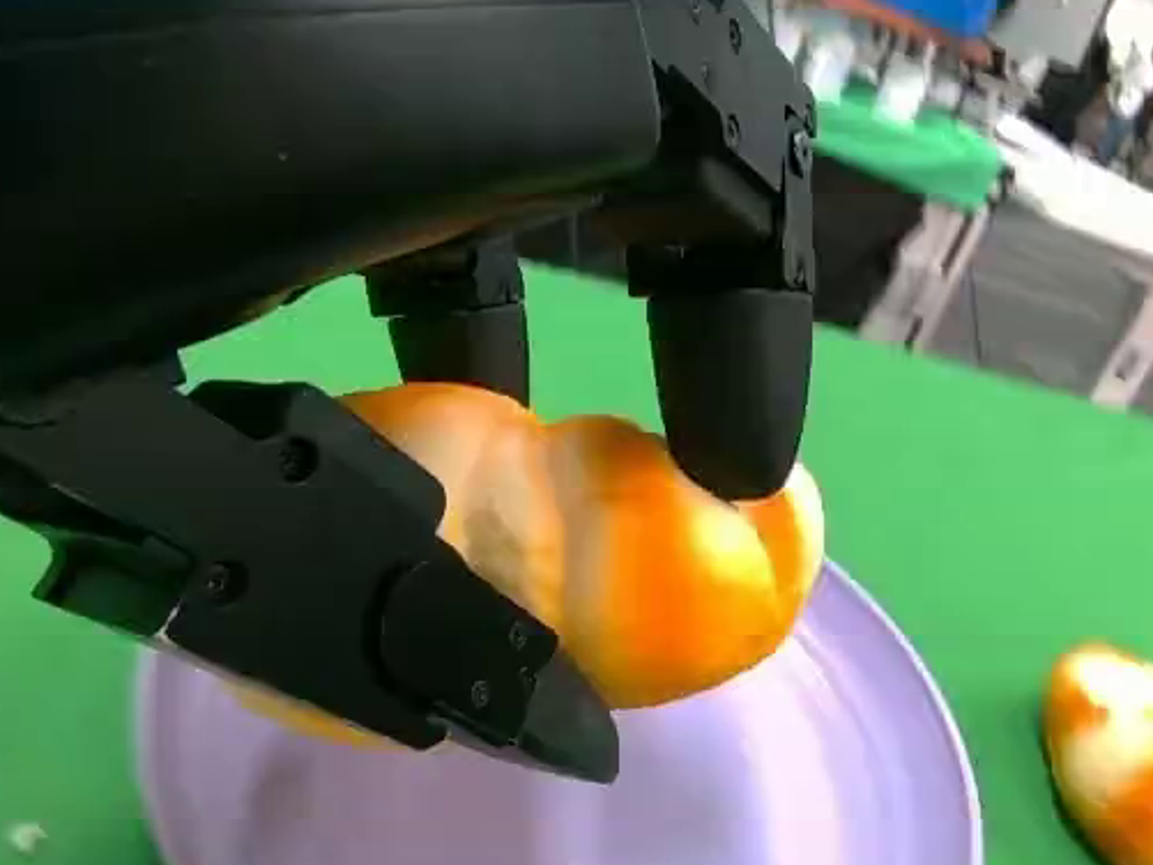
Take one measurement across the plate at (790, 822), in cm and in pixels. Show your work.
Actual size ≈ 18.3 cm
Edges: (139, 764), (967, 764)
Size in the image = 967 - 139 = 828 px
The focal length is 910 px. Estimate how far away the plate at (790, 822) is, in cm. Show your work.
Distance from the camera = focal length · actual size / size in the image = 910 · 18.3 / 828 = 20.1 cm
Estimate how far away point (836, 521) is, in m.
0.364
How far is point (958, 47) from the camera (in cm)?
101.4
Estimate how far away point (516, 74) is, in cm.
7.4
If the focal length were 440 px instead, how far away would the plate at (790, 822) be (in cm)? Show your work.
Distance from the camera = focal length · actual size / size in the image = 440 · 18.3 / 828 = 9.7 cm
